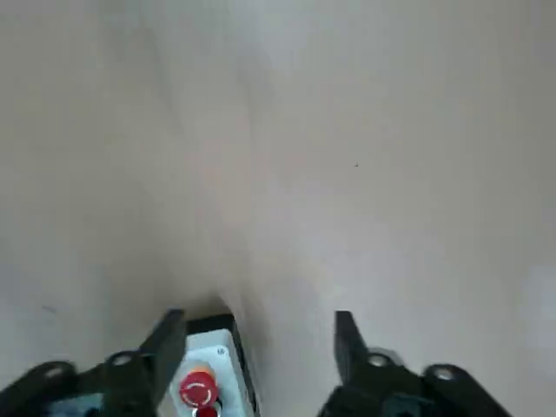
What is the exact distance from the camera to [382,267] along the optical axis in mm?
397

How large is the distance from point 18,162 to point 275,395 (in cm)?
40.9

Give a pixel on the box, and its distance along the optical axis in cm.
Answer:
[215, 368], 34.6 cm

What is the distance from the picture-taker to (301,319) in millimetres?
412

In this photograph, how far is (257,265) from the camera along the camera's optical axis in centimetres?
39.3

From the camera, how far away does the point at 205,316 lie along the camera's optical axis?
40.8cm

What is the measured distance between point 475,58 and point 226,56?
256 millimetres

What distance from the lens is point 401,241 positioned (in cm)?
39.0

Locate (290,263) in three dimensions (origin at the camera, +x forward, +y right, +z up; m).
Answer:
(0.394, 0.013, -0.059)

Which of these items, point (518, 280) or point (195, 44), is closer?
point (195, 44)

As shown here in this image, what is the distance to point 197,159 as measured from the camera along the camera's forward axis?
362mm

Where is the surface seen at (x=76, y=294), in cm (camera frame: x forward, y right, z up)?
(39.7, -24.1, -9.7)

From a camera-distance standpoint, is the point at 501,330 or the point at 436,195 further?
the point at 501,330

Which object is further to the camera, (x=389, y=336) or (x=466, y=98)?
(x=389, y=336)

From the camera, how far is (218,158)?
0.363 metres

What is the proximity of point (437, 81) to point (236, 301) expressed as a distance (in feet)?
1.081

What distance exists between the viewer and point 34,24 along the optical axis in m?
0.328

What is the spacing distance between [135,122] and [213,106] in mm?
84
